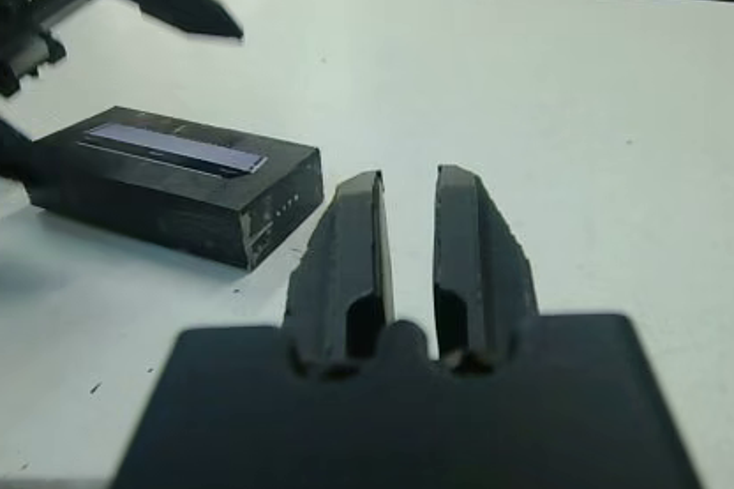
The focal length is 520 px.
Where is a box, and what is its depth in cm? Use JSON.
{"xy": [216, 193], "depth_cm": 19.1}
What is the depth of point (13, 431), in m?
0.134
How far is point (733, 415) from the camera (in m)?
0.139
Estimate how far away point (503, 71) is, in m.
0.387
